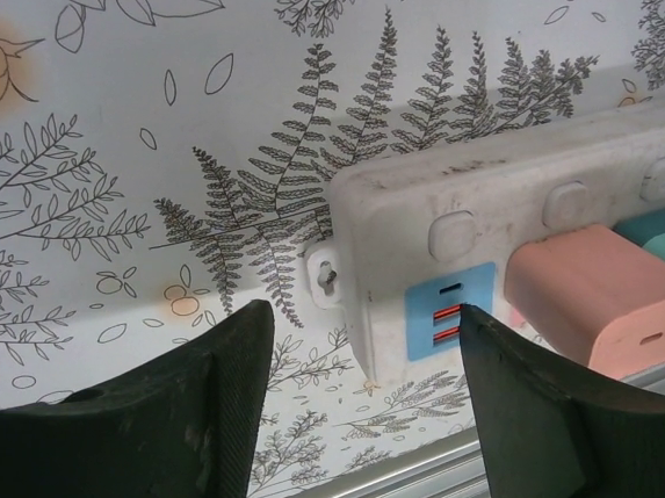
Operator: Scanning upward from the bottom edge of the image, which of the white power strip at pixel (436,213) or the pink charger do you hit first?
Robot: The pink charger.
Operator: If you average the pixel positions of the white power strip and the pink charger, is the result to the right or left of the white power strip?
Robot: Right.
Operator: With y pointing up, when moving the mouse from the pink charger to the white power strip, is the vertical offset negative or positive?
Robot: Positive.
Operator: Which way do you tap the white power strip, right or left in this view, to open the gap between it and the pink charger?
Robot: Left.
